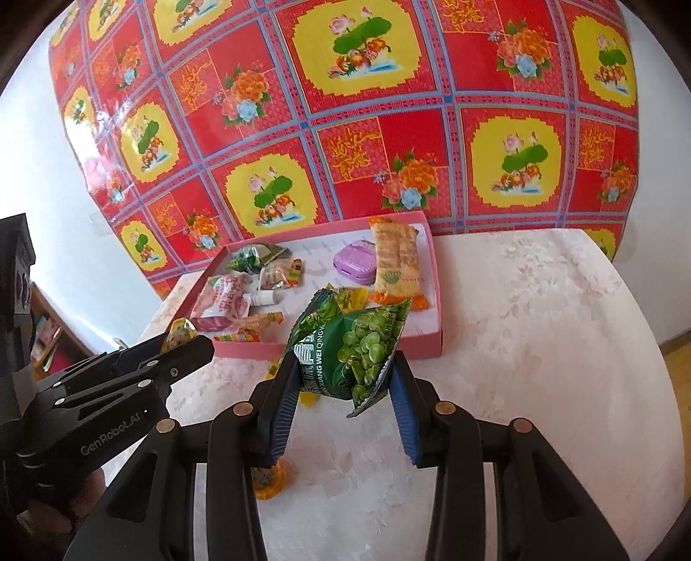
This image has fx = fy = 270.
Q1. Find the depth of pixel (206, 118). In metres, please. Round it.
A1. 0.23

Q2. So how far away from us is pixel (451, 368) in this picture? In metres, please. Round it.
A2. 0.18

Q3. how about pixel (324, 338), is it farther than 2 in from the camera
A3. yes

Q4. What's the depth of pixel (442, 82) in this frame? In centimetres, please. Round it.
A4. 18

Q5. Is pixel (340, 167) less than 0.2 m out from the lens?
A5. no

